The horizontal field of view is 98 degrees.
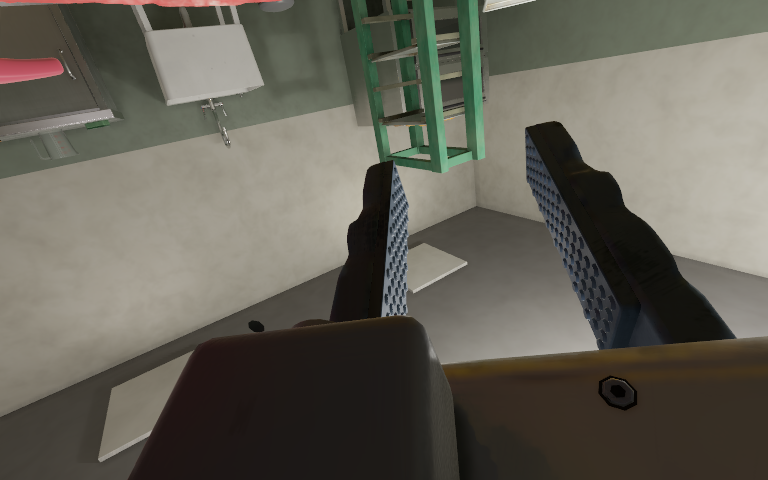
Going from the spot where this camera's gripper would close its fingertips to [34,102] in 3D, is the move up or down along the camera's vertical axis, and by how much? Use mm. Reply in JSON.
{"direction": "up", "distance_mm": 648}

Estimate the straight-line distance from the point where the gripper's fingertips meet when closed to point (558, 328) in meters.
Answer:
2.40

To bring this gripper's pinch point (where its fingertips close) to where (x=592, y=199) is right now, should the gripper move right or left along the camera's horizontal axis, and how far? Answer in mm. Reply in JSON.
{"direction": "right", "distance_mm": 44}

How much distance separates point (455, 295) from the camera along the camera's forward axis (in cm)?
267.9

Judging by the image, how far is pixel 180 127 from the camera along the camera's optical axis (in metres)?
2.43

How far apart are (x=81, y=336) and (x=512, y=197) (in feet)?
13.43

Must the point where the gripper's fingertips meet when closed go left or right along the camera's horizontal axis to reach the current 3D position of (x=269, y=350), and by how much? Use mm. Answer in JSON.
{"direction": "left", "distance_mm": 21}

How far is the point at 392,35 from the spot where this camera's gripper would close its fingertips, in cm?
256.6

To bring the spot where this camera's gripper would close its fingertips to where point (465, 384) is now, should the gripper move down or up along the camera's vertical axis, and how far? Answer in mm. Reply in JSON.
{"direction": "down", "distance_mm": 45}

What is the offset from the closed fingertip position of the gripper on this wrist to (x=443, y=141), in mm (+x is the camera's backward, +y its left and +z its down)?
(-1410, -267, -432)

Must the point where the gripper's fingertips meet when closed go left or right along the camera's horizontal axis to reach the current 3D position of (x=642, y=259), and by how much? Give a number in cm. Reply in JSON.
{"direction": "right", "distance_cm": 4.4}

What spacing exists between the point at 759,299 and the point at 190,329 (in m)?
4.09

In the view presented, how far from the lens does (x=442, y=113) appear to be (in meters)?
1.50

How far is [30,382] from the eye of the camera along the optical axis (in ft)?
7.78

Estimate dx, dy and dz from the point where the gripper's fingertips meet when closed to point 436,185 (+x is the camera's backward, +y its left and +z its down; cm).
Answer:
(-374.8, -60.2, -60.9)

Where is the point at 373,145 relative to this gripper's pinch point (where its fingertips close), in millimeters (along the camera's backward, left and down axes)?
(-3176, 112, -912)

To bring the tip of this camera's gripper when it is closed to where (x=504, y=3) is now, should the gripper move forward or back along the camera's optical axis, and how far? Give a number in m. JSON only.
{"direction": "forward", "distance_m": 0.701}

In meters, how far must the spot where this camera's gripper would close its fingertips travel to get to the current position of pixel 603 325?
0.09

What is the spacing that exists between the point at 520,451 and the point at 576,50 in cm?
345.4

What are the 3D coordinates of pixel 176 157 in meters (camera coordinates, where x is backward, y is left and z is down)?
(-2.473, 1.535, -0.610)
